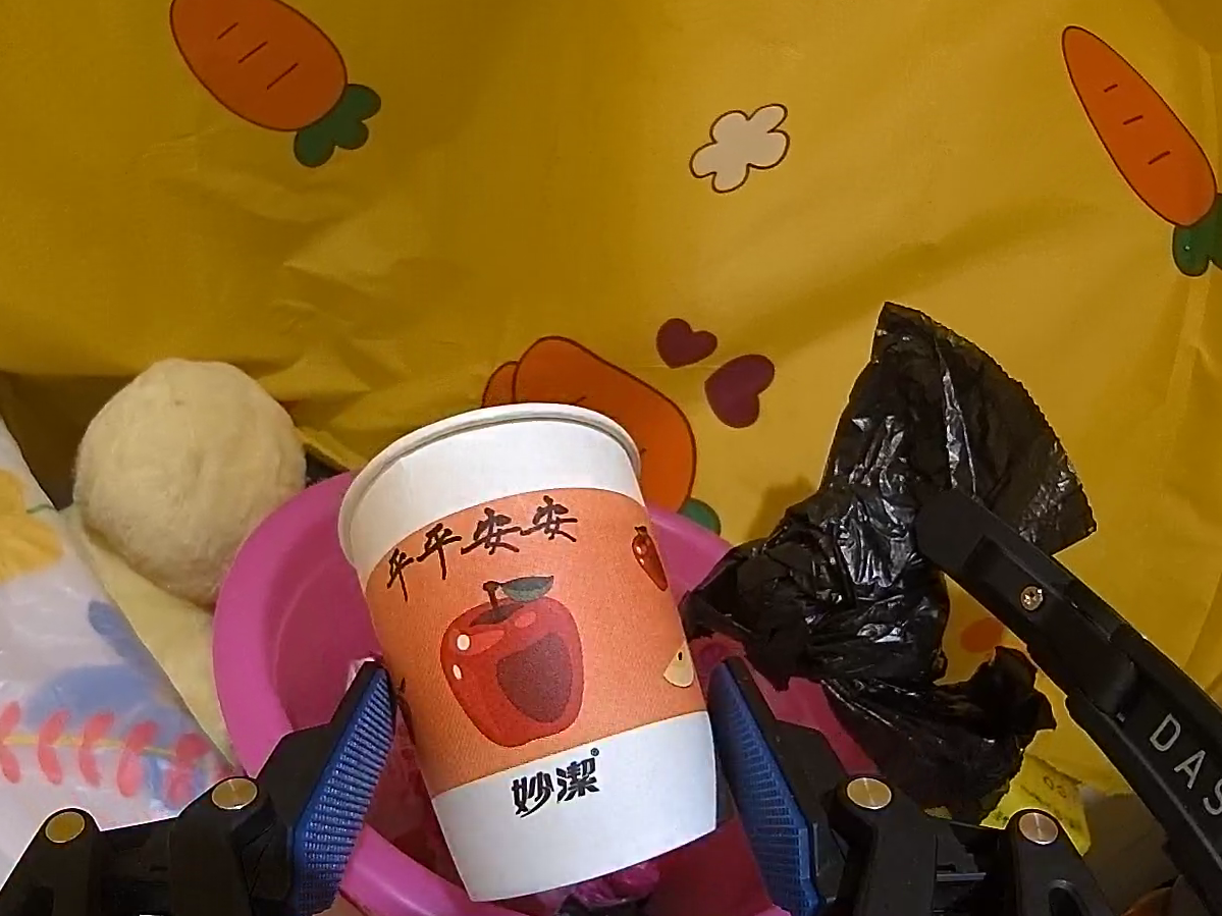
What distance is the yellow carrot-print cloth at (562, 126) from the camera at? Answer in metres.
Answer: Looks like 0.366m.
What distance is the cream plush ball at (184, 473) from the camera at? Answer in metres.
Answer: Looks like 0.268m.
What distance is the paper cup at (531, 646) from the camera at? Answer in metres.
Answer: Looks like 0.094m.
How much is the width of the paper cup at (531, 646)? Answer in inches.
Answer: Around 2.0in across.
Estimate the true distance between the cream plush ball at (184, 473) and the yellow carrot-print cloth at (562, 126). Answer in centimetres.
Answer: Straight line: 32.6cm.
